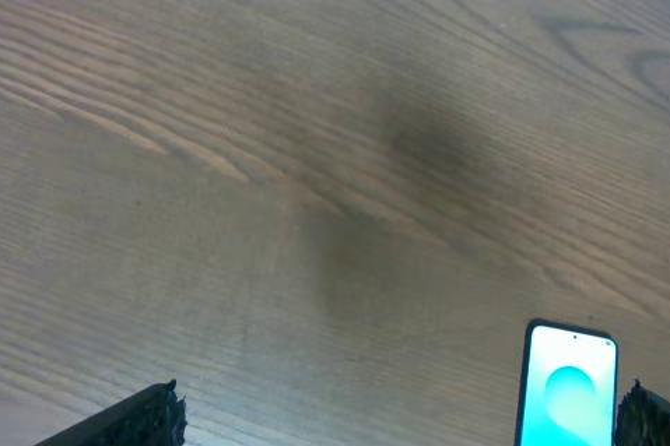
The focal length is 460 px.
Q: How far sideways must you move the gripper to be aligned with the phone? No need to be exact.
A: Maybe 5 inches to the right.
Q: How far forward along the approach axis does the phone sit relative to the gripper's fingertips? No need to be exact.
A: Something like 8 inches.
